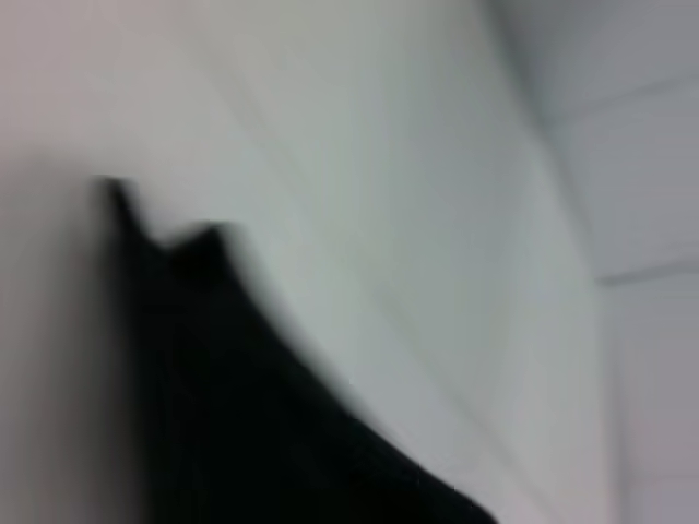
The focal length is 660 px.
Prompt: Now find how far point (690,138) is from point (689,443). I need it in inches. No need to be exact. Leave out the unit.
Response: 17

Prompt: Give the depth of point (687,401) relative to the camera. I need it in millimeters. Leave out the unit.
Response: 979

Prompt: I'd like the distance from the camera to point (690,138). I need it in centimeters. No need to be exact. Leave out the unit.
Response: 92

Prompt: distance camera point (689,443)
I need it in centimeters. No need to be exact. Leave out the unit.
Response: 95

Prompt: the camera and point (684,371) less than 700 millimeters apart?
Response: No.

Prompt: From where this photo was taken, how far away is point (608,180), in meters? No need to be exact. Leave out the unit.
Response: 0.99

